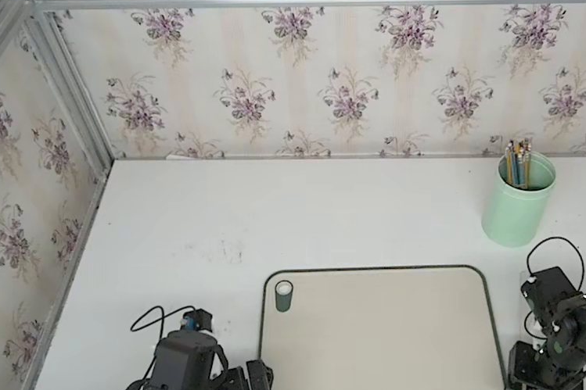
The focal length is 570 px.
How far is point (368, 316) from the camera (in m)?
0.979
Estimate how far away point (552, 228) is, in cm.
111.7
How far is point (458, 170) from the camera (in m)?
1.217
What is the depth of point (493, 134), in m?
1.240
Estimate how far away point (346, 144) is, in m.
1.248
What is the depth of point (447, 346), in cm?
93.0
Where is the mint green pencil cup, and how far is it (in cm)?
(515, 210), 102.8 cm
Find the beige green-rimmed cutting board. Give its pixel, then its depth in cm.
(372, 344), 94.5 cm
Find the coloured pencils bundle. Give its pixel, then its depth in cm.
(517, 155), 99.4 cm
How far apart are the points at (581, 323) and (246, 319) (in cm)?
55.2
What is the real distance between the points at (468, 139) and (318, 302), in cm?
50.8
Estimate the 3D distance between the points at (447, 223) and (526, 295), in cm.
33.5
